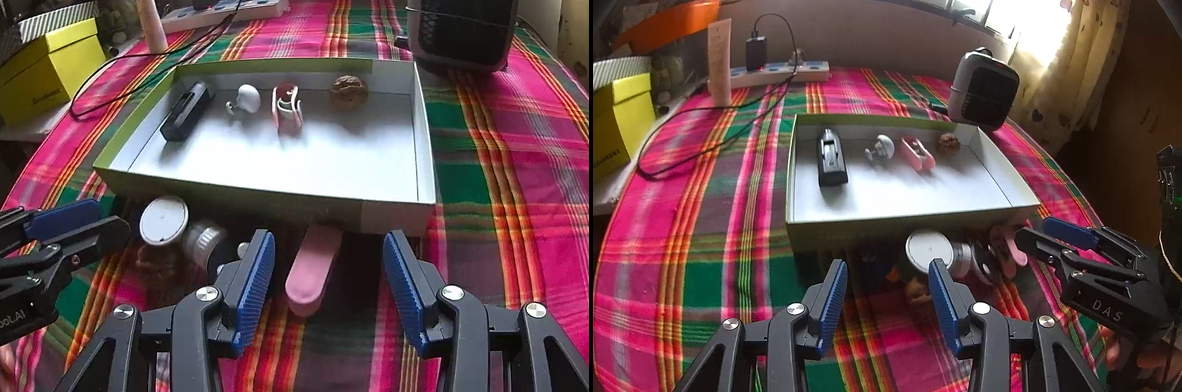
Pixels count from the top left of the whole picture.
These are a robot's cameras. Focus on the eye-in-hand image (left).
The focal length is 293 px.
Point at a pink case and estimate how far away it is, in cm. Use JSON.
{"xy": [312, 269], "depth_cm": 13.5}
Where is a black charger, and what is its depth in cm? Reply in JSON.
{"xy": [185, 111], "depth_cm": 23.5}
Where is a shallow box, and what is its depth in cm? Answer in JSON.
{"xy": [280, 209], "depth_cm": 16.0}
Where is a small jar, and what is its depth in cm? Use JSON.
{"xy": [202, 240], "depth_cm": 14.4}
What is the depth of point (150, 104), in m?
0.237
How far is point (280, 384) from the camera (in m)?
0.114
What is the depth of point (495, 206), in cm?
17.4
